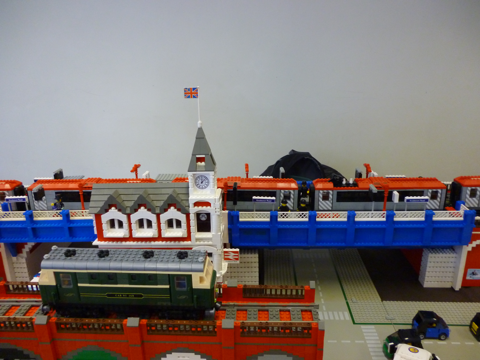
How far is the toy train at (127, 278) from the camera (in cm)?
55.8
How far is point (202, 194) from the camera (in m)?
0.712
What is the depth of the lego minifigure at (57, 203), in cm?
86.5
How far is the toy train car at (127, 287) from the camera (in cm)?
55.8
